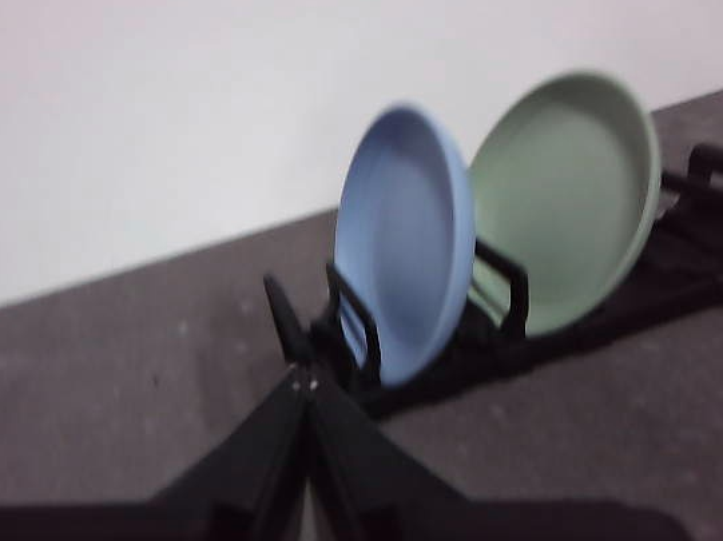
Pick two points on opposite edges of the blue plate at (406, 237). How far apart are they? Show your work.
Actual size: about 18.0 cm
Edge pixels: (390, 385), (417, 111)
Apparent size = sqrt((417 - 390)^2 + (385 - 111)^2) = 275 px
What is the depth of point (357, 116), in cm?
76.1
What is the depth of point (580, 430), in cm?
36.8
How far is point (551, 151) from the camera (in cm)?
46.8
